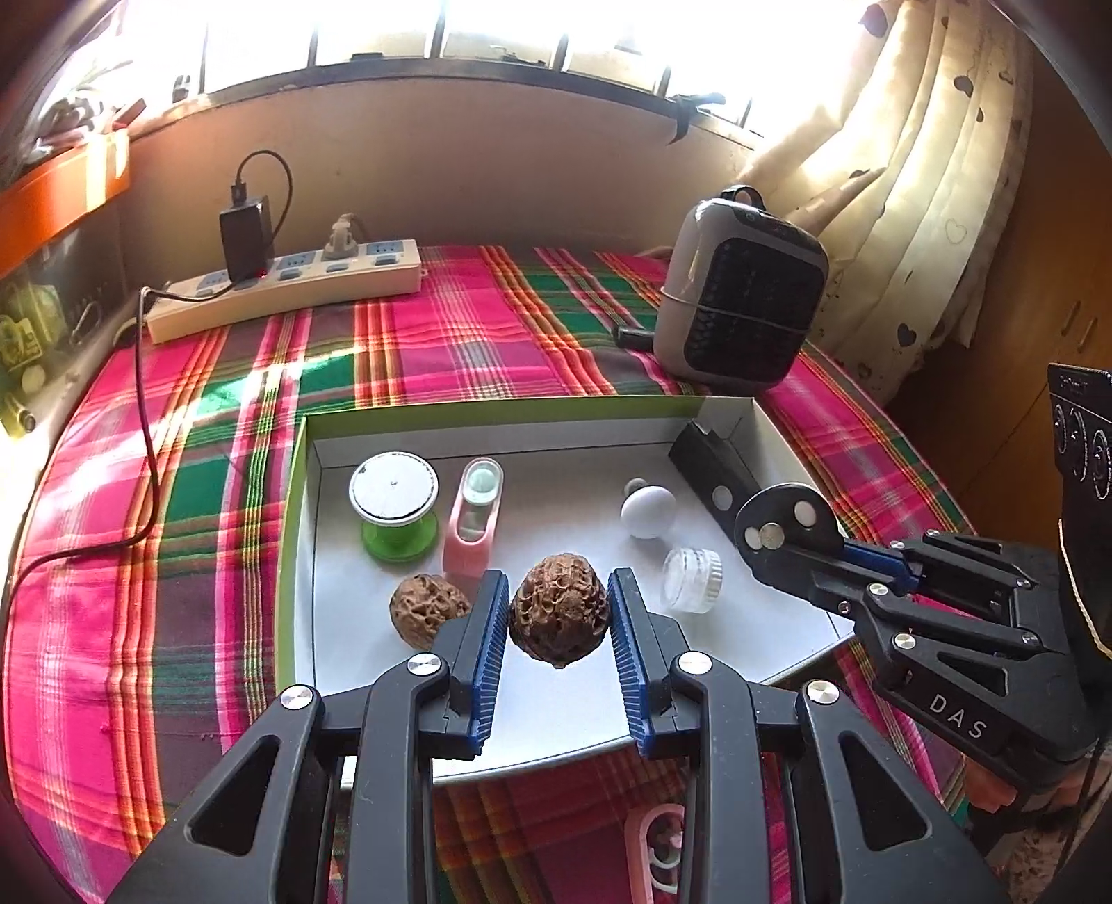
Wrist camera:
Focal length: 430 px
- Someone meant to say 'the left one' of the walnut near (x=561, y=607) and the power strip, as the camera sees them, but said 'the right one' by mistake. Which did they intend, the power strip or the walnut?
1. the walnut
2. the power strip
- 2
- If the walnut and the power strip traded places in a tray, with the walnut moving to where the power strip is, which way in the image would the walnut move, right or left?
1. right
2. left
- 2
